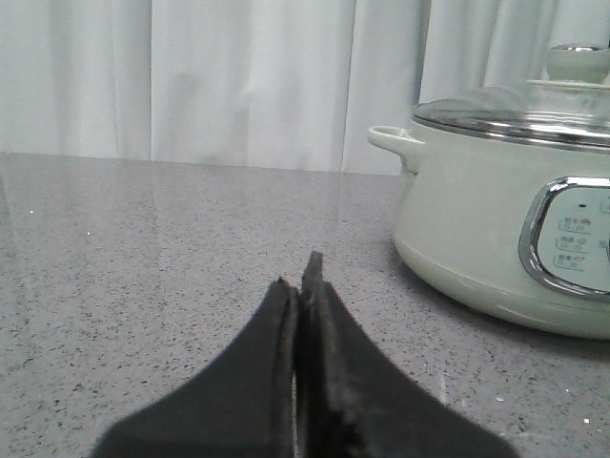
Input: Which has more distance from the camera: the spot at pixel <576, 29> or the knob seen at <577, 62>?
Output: The spot at pixel <576, 29>
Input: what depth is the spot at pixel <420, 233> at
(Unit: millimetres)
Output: 354 millimetres
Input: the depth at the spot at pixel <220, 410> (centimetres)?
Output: 6.2 centimetres
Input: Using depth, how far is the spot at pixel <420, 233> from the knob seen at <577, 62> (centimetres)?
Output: 17.0 centimetres
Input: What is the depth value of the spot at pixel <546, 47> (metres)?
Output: 0.740 metres
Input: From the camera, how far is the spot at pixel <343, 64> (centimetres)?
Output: 73.1 centimetres
